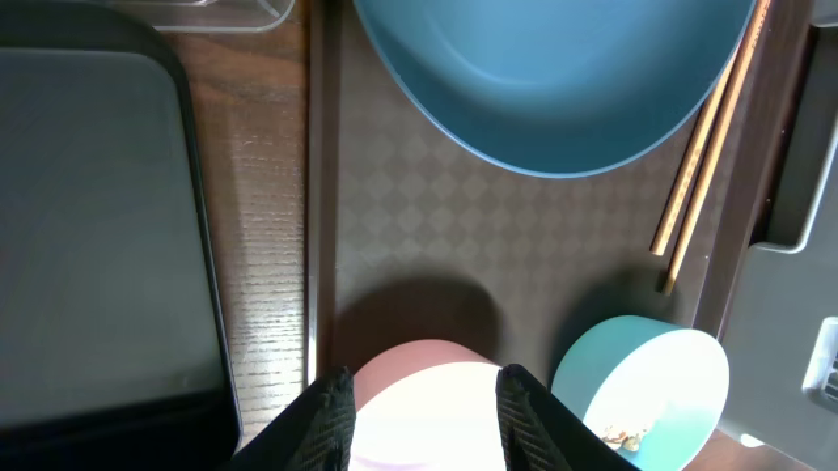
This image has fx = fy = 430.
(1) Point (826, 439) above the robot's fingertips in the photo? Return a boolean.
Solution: False
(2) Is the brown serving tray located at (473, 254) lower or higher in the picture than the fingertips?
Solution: Higher
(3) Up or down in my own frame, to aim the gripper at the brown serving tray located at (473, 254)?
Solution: down
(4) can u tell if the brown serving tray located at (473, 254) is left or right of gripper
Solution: right
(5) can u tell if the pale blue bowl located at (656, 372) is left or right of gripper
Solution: right
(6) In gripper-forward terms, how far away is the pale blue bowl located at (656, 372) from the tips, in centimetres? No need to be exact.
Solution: 15
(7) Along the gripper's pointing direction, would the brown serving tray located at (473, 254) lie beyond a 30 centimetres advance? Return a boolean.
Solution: False
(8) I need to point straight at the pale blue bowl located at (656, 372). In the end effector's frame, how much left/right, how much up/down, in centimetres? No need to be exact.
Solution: right: 17; down: 14
